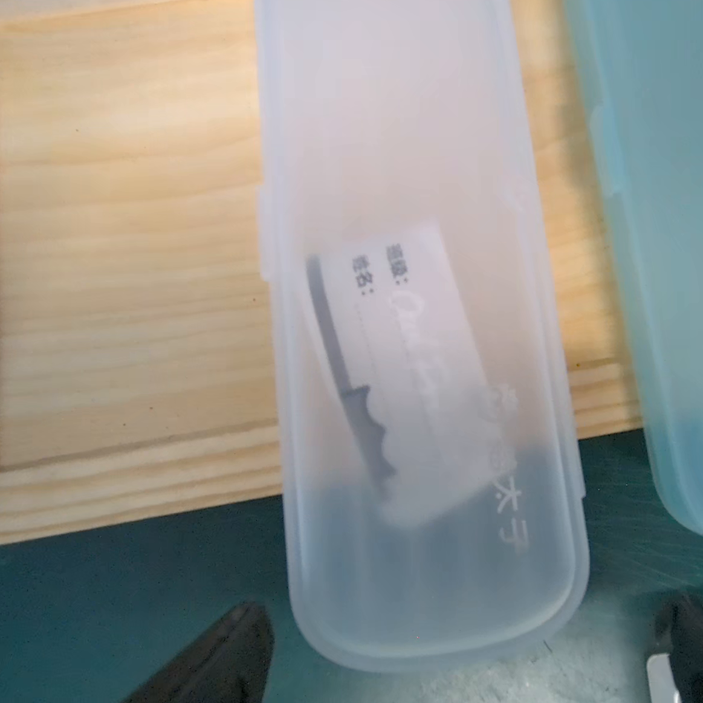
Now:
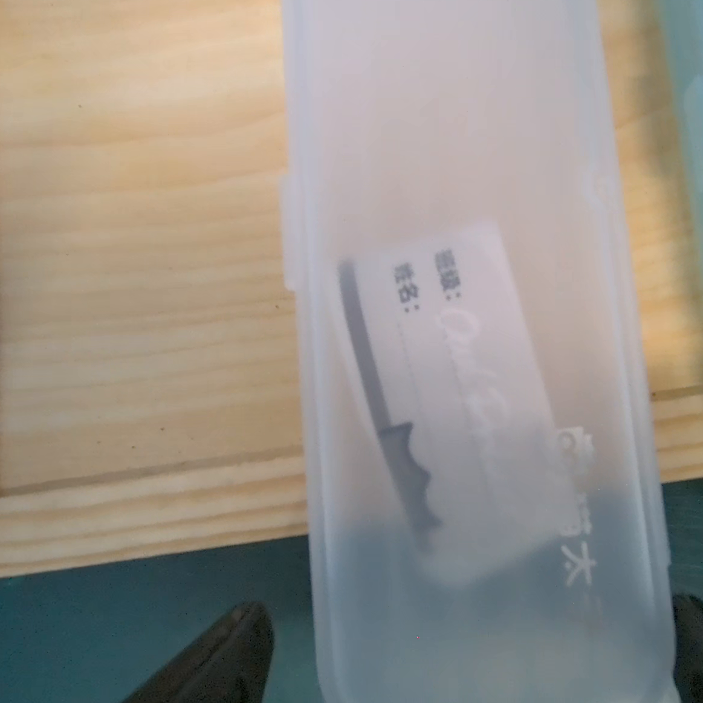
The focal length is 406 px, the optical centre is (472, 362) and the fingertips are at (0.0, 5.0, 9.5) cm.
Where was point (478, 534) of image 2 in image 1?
[427, 478]
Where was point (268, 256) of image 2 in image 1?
[245, 257]
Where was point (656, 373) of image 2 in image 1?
[579, 347]
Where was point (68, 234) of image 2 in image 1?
[66, 240]
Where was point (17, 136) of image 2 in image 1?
[20, 156]
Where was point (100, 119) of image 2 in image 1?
[95, 142]
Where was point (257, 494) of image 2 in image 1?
[237, 460]
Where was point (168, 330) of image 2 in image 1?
[156, 322]
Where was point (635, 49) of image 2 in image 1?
[556, 83]
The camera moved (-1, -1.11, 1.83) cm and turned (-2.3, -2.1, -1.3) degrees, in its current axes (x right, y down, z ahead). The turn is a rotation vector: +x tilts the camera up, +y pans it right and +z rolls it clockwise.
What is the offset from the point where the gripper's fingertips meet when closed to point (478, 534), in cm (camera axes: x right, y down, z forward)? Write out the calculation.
In image 1: (427, 478)
Lens distortion: small
With the camera's turn undone = (427, 478) rotated by (2.3, 2.1, 1.3) degrees = (440, 459)
Parallax in y = 459 − 534 = -75 px
Pixels from centre = 459 − 362 = 97 px
Depth = (focal length × move down − pixels from centre × move ahead) ÷ parallax = (406 × (-1.11) − 97 × 1.83) ÷ (-75) = (-450.66 − 177.51) ÷ (-75) = -628.17 ÷ (-75) = 8.4 cm
Right of the camera ≈ 0.1 cm
Down from the camera ≈ 3.3 cm
Offset = (right, down, depth) − fingertips = (0.1, 3.3, 8.4) − (0.0, 5.0, 9.5) = (0.1, -1.7, -1.1) cm
Between the fingers? no
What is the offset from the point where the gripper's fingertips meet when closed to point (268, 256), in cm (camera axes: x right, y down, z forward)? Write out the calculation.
In image 1: (245, 257)
Lens distortion: small
With the camera's turn undone = (245, 257) rotated by (2.3, 2.1, 1.3) degrees = (264, 237)
Parallax in y = 237 − 256 = -19 px
Pixels from centre = 237 − 362 = -125 px
Depth = (focal length × move down − pixels from centre × move ahead) ÷ parallax = (406 × (-1.11) − (-125) × 1.83) ÷ (-19) = (-450.66 − (-228.75)) ÷ (-19) = -221.91 ÷ (-19) = 11.7 cm
Right of the camera ≈ -5.9 cm
Down from the camera ≈ -2.9 cm
Offset = (right, down, depth) − fingertips = (-5.9, -2.9, 11.7) − (0.0, 5.0, 9.5) = (-5.9, -7.9, 2.2) cm
Between the fingers? no
